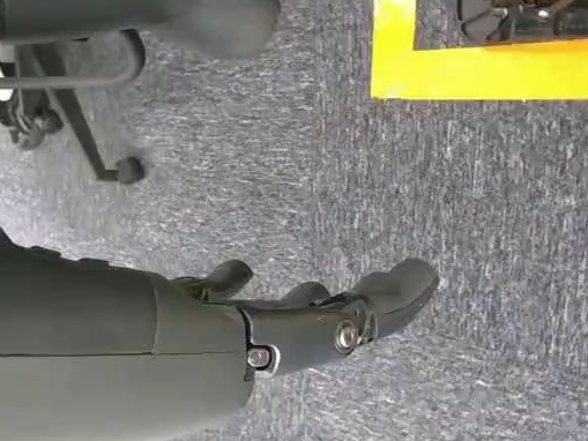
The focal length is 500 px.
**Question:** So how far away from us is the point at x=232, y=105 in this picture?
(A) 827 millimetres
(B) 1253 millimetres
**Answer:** (A)

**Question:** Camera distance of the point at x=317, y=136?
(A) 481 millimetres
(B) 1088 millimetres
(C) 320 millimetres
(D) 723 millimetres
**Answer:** (D)

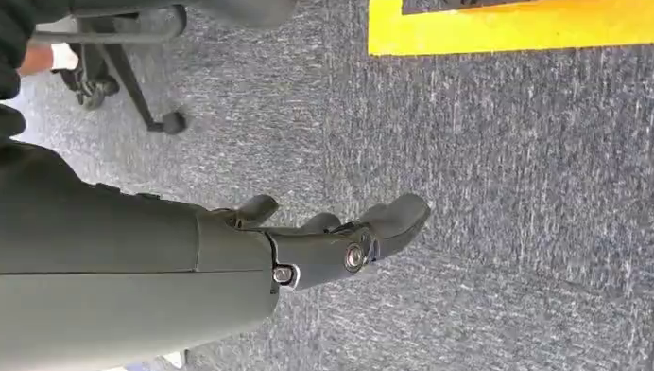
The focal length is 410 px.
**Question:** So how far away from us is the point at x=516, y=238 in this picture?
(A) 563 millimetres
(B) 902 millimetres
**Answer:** (A)

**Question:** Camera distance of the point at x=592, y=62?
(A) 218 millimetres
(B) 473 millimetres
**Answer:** (B)

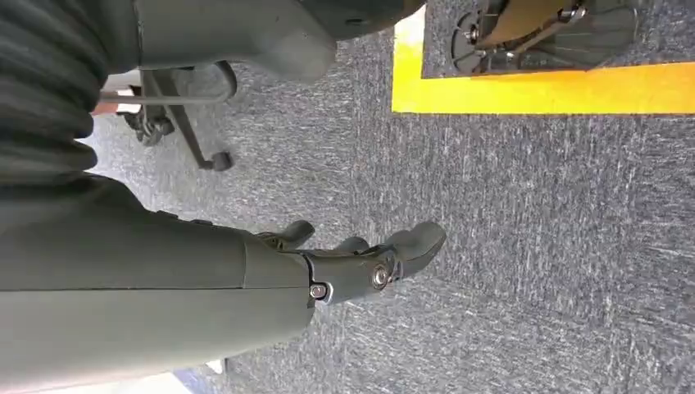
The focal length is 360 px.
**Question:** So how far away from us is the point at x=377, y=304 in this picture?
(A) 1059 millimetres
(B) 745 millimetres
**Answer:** (B)

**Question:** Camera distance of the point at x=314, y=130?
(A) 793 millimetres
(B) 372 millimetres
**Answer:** (A)

